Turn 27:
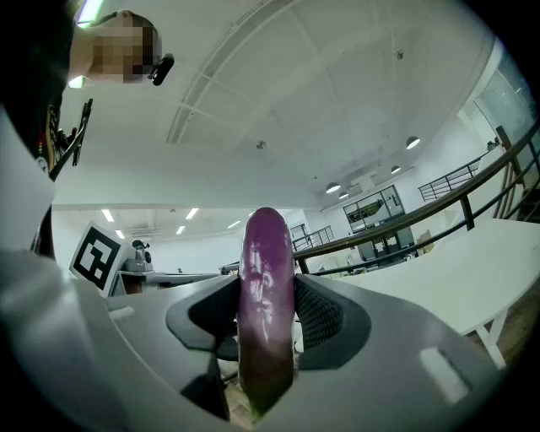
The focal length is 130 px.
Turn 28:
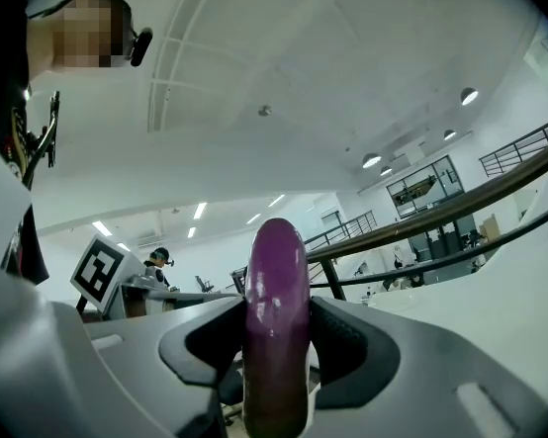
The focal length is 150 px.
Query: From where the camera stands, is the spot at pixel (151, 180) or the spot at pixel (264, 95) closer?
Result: the spot at pixel (151, 180)
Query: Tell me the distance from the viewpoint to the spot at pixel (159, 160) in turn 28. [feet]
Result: 6.0 feet
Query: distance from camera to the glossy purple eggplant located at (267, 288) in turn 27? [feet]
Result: 0.3 feet
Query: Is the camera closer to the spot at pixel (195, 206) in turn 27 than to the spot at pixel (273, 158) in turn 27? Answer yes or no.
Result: yes
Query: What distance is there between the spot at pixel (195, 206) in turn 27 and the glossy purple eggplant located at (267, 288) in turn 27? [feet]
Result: 8.1 feet
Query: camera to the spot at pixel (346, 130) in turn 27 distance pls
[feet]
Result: 9.7 feet
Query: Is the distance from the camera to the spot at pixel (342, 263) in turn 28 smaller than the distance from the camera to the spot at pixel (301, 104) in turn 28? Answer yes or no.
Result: no
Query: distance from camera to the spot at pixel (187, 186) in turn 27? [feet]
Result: 6.7 feet
